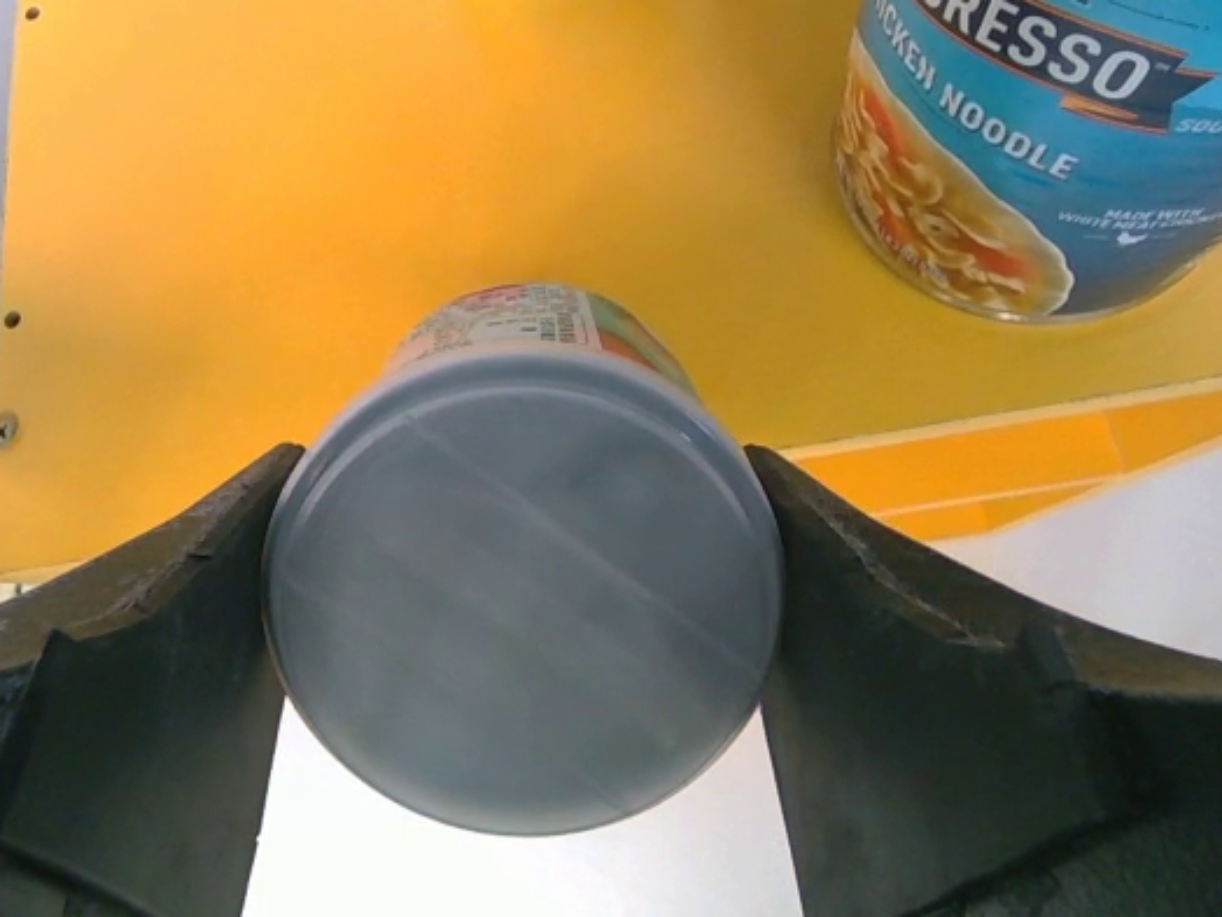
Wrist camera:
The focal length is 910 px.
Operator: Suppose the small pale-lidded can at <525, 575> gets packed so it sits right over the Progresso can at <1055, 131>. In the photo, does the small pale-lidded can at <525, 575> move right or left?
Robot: right
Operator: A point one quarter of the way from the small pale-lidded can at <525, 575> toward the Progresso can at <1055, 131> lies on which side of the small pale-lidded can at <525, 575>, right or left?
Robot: right
